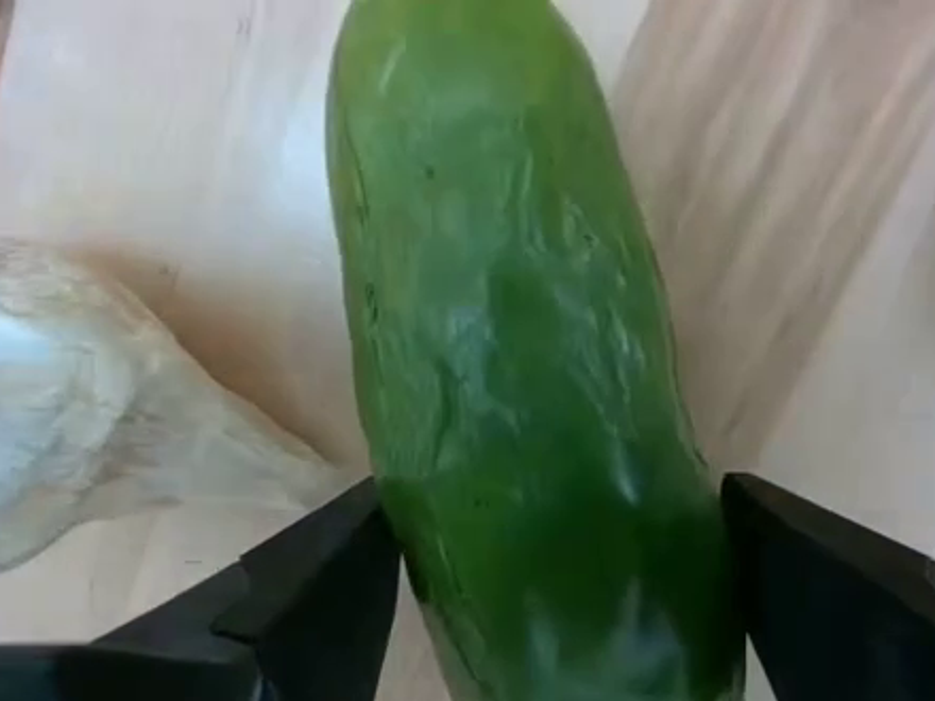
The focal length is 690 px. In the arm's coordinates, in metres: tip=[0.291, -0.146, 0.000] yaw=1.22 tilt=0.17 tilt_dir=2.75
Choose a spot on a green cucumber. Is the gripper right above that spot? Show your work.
Green cucumber: at (525, 425)
Spot straight below the gripper: (561, 509)
Offset right in the image ≈ -0.007 m
Offset up in the image ≈ 0.021 m
Image right, in the arm's axes = (cos(yaw), sin(yaw)) = (cos(1.22), sin(1.22)) = (0.344, 0.939)
Image up, in the arm's axes = (-sin(yaw), cos(yaw)) = (-0.939, 0.344)
Move = offset right × image right + offset up × image up = -0.007 × (0.344, 0.939) + 0.021 × (-0.939, 0.344) = (-0.022, 0.001) m
New position = tip + move = (0.291, -0.146) + (-0.022, 0.001) = (0.269, -0.145) m
Distance to move = √((-0.022)² + 0.001²) = 0.022 m
Lined up (within 0.02 m)? 0.022 ≥ 0.02, so no
